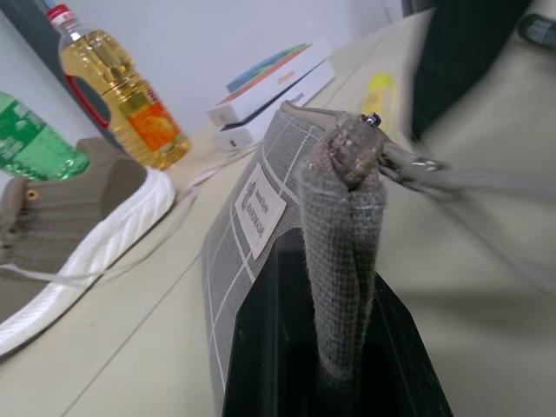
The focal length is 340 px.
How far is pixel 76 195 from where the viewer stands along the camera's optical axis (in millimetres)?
324

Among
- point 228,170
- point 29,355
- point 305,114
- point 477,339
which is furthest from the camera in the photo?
point 228,170

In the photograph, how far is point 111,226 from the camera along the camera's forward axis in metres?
0.338

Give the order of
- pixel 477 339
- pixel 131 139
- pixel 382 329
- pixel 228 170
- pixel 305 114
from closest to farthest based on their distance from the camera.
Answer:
1. pixel 382 329
2. pixel 477 339
3. pixel 305 114
4. pixel 228 170
5. pixel 131 139

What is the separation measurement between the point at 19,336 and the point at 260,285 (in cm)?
31.4

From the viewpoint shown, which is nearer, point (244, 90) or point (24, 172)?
point (24, 172)

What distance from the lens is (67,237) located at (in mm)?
316

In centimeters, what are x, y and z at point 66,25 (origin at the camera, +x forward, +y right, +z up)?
(49.1, -30.7, 26.6)

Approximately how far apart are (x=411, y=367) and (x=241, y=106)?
411mm

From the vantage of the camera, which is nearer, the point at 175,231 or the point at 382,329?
the point at 382,329

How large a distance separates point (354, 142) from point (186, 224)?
0.289 m

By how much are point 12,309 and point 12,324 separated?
0.040 feet

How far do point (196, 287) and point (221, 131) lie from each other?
281mm

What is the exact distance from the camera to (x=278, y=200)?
0.128m

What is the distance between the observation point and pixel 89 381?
20.6 centimetres

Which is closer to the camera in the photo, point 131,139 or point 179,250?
point 179,250

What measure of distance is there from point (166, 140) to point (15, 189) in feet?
0.919

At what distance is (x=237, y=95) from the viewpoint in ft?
1.477

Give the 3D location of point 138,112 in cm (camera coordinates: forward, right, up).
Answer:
(52.9, -21.7, 15.0)

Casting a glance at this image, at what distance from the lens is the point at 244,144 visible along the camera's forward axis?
0.426m

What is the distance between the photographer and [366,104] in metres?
0.322

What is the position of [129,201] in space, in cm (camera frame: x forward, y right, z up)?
(35.2, -15.4, 0.7)

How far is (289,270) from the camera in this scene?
68 mm
